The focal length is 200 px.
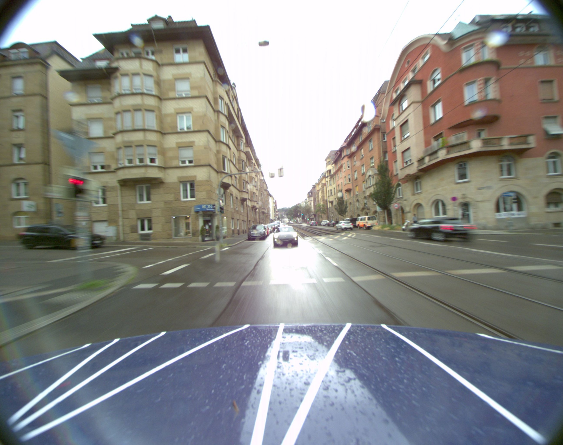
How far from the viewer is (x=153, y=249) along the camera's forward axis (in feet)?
47.5

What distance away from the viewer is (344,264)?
7682 millimetres

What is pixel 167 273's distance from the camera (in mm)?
7165

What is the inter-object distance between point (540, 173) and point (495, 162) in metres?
4.02

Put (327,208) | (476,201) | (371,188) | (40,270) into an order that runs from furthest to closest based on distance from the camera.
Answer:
(327,208) → (371,188) → (476,201) → (40,270)

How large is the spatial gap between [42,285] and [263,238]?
1672 cm

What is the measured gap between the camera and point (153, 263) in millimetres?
8941

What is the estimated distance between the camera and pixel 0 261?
967 cm

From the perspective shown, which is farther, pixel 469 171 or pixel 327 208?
pixel 327 208

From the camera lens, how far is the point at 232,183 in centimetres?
2607

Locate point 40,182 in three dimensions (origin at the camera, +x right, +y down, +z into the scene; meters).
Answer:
(-22.71, -3.92, 18.51)

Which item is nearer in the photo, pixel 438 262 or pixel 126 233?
pixel 438 262

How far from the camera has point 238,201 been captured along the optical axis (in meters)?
29.4

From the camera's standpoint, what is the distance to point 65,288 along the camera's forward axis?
212 inches

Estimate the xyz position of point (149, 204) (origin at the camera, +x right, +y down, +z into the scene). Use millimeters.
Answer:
(-12281, -1855, 18262)

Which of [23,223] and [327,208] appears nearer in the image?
[23,223]

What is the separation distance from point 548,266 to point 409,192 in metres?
22.4

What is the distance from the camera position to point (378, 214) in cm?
3496

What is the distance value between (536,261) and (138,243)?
24342mm

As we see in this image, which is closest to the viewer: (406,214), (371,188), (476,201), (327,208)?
(476,201)

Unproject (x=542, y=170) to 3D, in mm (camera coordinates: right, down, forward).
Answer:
(23545, -4869, 17883)

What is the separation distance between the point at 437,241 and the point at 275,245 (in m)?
10.4

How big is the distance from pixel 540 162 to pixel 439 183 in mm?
7589
